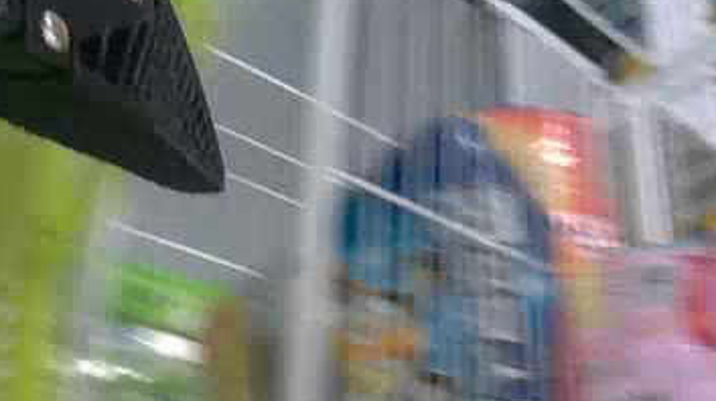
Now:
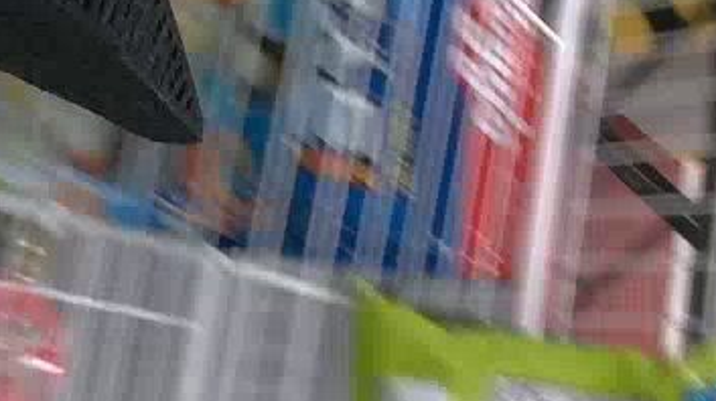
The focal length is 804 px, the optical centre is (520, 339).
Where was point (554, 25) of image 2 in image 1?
hidden
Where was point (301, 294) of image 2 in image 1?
out of view
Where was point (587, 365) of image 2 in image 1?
out of view
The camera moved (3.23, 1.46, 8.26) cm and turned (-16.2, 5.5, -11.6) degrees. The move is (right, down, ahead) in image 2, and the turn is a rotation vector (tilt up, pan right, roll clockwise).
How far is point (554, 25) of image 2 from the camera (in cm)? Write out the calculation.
Same point in image 1: hidden, so can't triangulate
Depth by eye: about 41.2 cm
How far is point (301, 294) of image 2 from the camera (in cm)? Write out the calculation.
Same point in image 1: out of view, so can't triangulate
Depth by eye: about 28.8 cm
